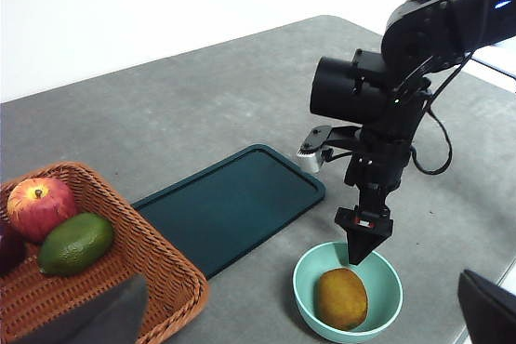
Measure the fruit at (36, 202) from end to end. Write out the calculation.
True size ≈ 6.6 cm
Endpoints: (20, 182), (55, 225)
Size in pixels = √((55 − 20)² + (225 − 182)²) = 55 px
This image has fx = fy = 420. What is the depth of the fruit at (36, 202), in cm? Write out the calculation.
Depth = focal length × true size ÷ size in pixels = 420 × 6.6 ÷ 55 = 50.4 cm
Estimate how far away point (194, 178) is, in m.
0.64
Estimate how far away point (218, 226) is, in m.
0.57
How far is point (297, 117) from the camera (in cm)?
80.7
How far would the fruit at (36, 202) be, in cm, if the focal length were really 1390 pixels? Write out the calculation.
Depth = focal length × true size ÷ size in pixels = 1390 × 6.6 ÷ 55 = 166.8 cm
